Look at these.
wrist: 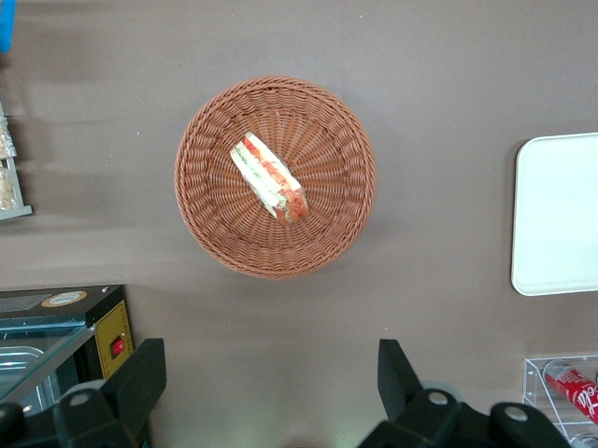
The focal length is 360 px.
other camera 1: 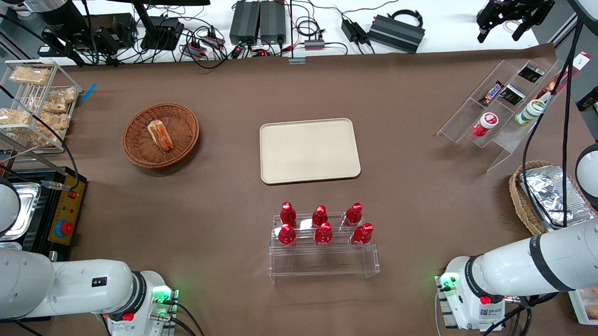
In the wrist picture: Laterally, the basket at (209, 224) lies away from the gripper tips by 12.8 cm left.
